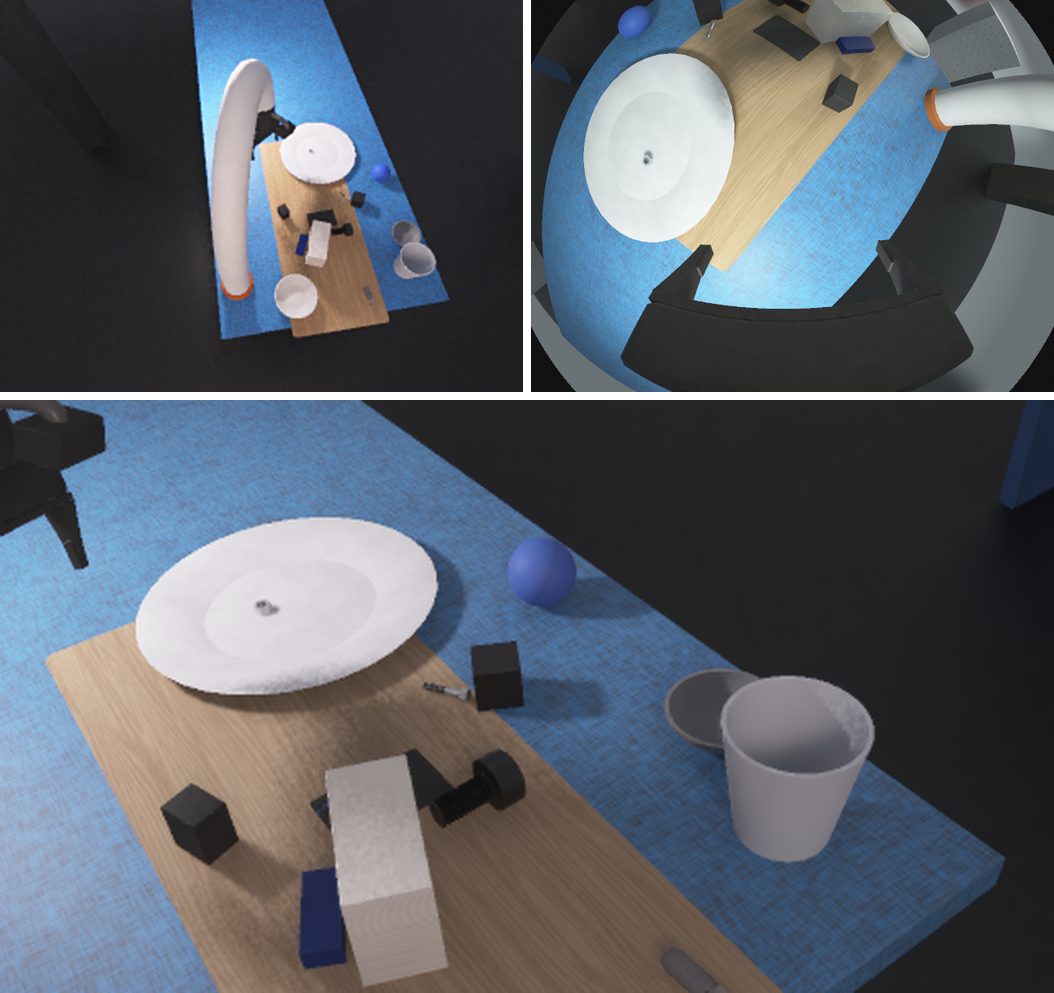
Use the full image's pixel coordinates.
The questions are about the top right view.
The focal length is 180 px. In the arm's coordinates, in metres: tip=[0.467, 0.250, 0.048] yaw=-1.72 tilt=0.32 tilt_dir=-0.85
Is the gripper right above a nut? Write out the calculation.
Nut: pixel (649, 160)
Going straight down, the gripper lands at: (772, 206)
Offset right in the image ≈ -0.154 m
Offset up in the image ≈ 0.069 m
Image right, in the arm's axes = (cos(yaw), sin(yaw)) = (cos(-1.72), sin(-1.72)) = (-0.149, -0.989)
Image up, in the arm's axes = (-sin(yaw), cos(yaw)) = (0.989, -0.149)
Move = offset right * image right + offset up * image up = -0.154 * (-0.149, -0.989) + 0.069 * (0.989, -0.149) = (0.091, 0.142) m
Goal = tip + move = (0.467, 0.250) + (0.091, 0.142) = (0.558, 0.392) m
Length of the move = sqrt(0.091^2 + 0.142^2) = 0.169 m
Lined up (within 0.02 m)? 0.169 >= 0.02, so no
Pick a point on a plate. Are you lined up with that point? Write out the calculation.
Plate: pixel (665, 128)
Going straight down, the gripper lands at: (772, 206)
Offset right in the image ≈ -0.133 m
Offset up in the image ≈ 0.107 m
Image right, in the arm's axes = (cos(yaw), sin(yaw)) = (cos(-1.72), sin(-1.72)) = (-0.149, -0.989)
Image up, in the arm's axes = (-sin(yaw), cos(yaw)) = (0.989, -0.149)
Move = offset right * image right + offset up * image up = -0.133 * (-0.149, -0.989) + 0.107 * (0.989, -0.149) = (0.126, 0.116) m
Goal = tip + move = (0.467, 0.250) + (0.126, 0.116) = (0.593, 0.366) m
Length of the move = sqrt(0.126^2 + 0.116^2) = 0.171 m
Lined up (within 0.02 m)? 0.171 >= 0.02, so no
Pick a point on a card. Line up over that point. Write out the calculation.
Card: pixel (787, 37)
Going straight down, the gripper lands at: (772, 206)
Offset right in the image ≈ 0.024 m
Offset up in the image ≈ 0.239 m
Image right, in the arm's axes = (cos(yaw), sin(yaw)) = (cos(-1.72), sin(-1.72)) = (-0.149, -0.989)
Image up, in the arm's axes = (-sin(yaw), cos(yaw)) = (0.989, -0.149)
Move = offset right * image right + offset up * image up = 0.024 * (-0.149, -0.989) + 0.239 * (0.989, -0.149) = (0.233, -0.059) m
Goal = tip + move = (0.467, 0.250) + (0.233, -0.059) = (0.700, 0.191) m
Length of the move = sqrt(0.233^2 + (-0.059)^2) = 0.240 m
Lined up to begin with (within 0.02 m)? 0.240 >= 0.02, so no
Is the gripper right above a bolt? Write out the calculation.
Bolt: pixel (711, 29)
Going straight down, the gripper lands at: (772, 206)
Offset right in the image ≈ -0.084 m
Offset up in the image ≈ 0.254 m
Image right, in the arm's axes = (cos(yaw), sin(yaw)) = (cos(-1.72), sin(-1.72)) = (-0.149, -0.989)
Image up, in the arm's axes = (-sin(yaw), cos(yaw)) = (0.989, -0.149)
Move = offset right * image right + offset up * image up = -0.084 * (-0.149, -0.989) + 0.254 * (0.989, -0.149) = (0.264, 0.045) m
Goal = tip + move = (0.467, 0.250) + (0.264, 0.045) = (0.731, 0.295) m
Length of the move = sqrt(0.264^2 + 0.045^2) = 0.268 m
Lined up (within 0.02 m)? 0.268 >= 0.02, so no
